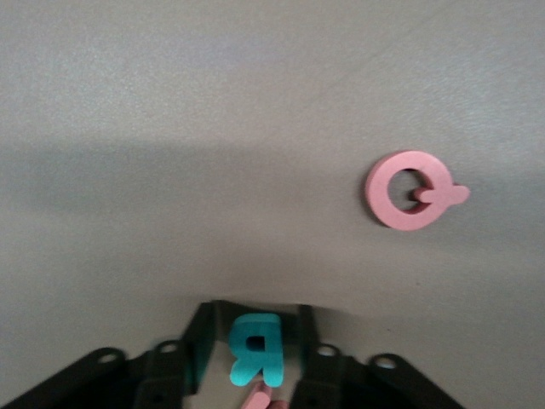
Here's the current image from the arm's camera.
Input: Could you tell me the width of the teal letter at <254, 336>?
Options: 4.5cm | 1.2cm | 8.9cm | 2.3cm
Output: 2.3cm
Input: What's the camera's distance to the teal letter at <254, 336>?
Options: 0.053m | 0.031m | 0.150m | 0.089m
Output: 0.150m
